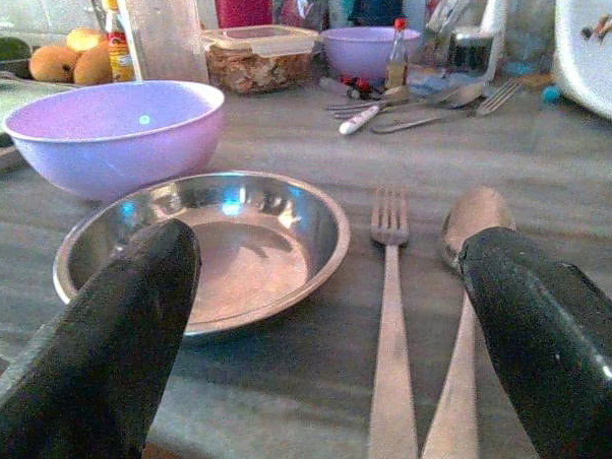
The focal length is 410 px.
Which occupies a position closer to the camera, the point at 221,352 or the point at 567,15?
the point at 221,352

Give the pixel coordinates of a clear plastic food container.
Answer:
[261, 54]

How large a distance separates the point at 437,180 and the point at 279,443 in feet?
0.756

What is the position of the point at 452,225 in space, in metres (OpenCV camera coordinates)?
(0.086, -0.002, 0.241)

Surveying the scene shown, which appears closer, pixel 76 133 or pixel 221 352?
pixel 221 352

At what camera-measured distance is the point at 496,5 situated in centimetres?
55.4

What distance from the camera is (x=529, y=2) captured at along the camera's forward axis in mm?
554

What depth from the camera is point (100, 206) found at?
297mm

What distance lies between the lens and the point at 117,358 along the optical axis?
61mm

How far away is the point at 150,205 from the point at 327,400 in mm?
161

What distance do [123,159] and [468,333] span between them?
8.40 inches

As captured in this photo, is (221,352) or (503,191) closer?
(221,352)

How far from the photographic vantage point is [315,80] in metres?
0.585

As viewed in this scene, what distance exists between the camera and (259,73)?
529 millimetres

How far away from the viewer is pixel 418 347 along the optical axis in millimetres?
185

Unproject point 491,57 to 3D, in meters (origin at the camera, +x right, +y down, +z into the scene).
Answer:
(0.261, -0.242, 0.571)

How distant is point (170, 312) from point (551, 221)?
262mm

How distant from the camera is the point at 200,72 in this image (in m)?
0.467
